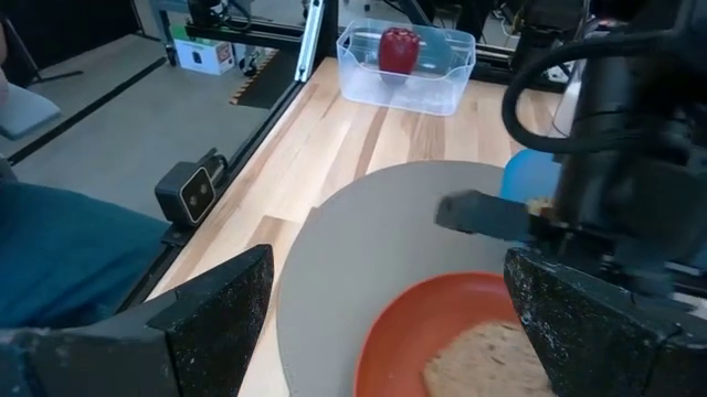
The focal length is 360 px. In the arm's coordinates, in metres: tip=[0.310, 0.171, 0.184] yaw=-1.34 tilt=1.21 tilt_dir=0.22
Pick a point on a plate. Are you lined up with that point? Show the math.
Plate: at (457, 301)
Going straight down, the gripper lands: below the picture
Gap right in the picture ≈ 0.075 m
Gap up in the picture ≈ 0.099 m
Picture right, in the arm's axes = (cos(yaw), sin(yaw)) = (cos(-1.34), sin(-1.34)) = (0.229, -0.973)
Picture up, in the arm's axes = (-sin(yaw), cos(yaw)) = (0.973, 0.229)
Move = gap right × picture right + gap up × picture up = 0.075 × (0.229, -0.973) + 0.099 × (0.973, 0.229) = (0.114, -0.050) m
Target = tip + move = (0.310, 0.171) + (0.114, -0.050) = (0.424, 0.121) m
Distance to move = √(0.114² + (-0.050)²) = 0.124 m
Lined up (within 0.02 m)? 0.124 ≥ 0.02, so no
